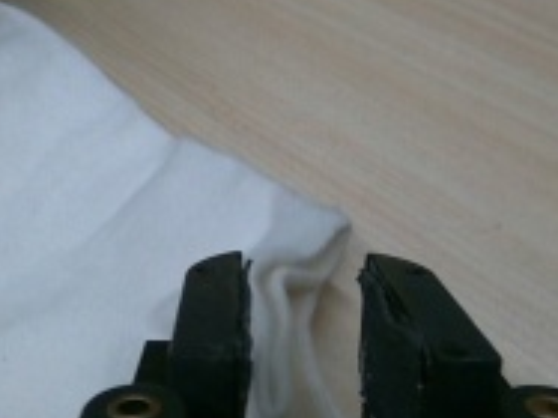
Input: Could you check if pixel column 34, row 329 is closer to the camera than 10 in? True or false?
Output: true
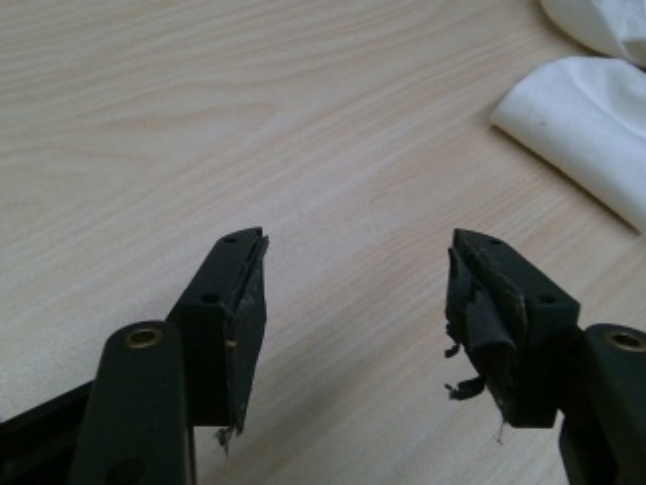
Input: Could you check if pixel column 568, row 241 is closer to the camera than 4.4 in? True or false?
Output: false
